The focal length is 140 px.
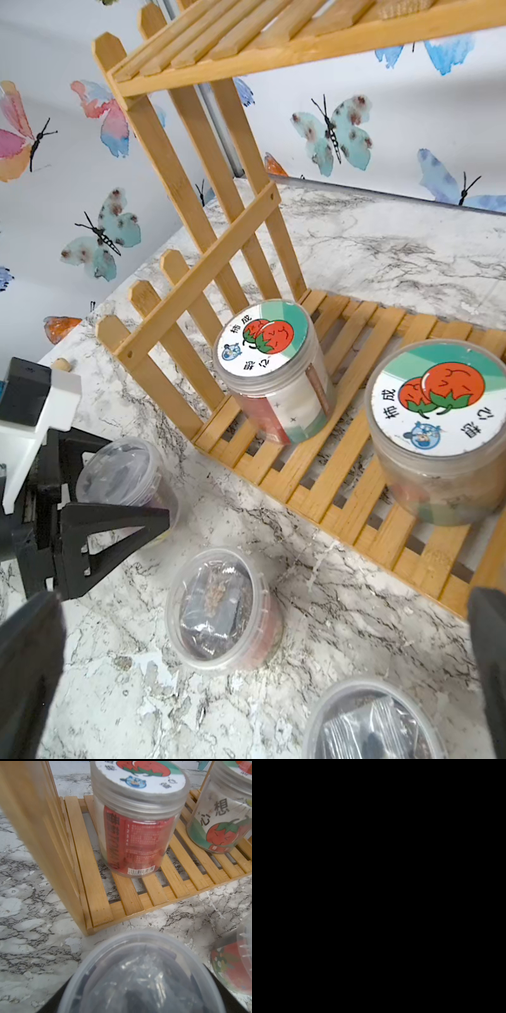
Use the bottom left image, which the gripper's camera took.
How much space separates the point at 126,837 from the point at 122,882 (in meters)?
0.06

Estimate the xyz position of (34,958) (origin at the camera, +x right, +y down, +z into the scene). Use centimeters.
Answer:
(-8.4, 6.2, 14.1)

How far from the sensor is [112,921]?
14.4 cm

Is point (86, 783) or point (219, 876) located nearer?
point (219, 876)

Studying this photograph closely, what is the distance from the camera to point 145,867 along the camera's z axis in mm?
154

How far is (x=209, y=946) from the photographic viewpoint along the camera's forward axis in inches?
6.07

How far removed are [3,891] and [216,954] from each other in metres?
0.24

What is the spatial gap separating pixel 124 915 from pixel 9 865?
15.3 cm

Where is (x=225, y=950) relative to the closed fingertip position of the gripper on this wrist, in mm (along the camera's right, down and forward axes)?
(86, 6, 33)

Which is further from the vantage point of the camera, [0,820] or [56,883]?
[0,820]

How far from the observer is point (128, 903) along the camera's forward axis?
154 millimetres

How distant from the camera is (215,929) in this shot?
0.16 m

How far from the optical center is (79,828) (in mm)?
209

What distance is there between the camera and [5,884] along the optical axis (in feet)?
0.58

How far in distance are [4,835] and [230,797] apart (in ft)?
0.95

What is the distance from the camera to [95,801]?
12.7 cm

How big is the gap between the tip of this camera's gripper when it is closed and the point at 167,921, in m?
0.08

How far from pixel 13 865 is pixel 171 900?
0.20 m

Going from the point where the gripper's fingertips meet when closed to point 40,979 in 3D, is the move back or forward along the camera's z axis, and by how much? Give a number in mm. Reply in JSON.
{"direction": "forward", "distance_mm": 40}

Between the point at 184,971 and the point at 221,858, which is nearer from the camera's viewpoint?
the point at 184,971

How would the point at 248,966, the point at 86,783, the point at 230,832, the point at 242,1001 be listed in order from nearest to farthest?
1. the point at 248,966
2. the point at 242,1001
3. the point at 230,832
4. the point at 86,783

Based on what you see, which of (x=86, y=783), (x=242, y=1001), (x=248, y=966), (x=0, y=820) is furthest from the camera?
(x=86, y=783)

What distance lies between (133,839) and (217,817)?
12.4 centimetres

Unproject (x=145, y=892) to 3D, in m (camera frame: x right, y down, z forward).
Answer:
(0.025, 0.006, 0.172)

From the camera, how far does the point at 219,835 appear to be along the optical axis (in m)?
0.18

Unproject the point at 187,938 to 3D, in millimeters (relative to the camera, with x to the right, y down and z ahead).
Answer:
(72, 56, 157)

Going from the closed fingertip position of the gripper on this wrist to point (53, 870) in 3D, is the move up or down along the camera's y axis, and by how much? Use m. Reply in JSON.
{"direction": "up", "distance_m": 0.059}
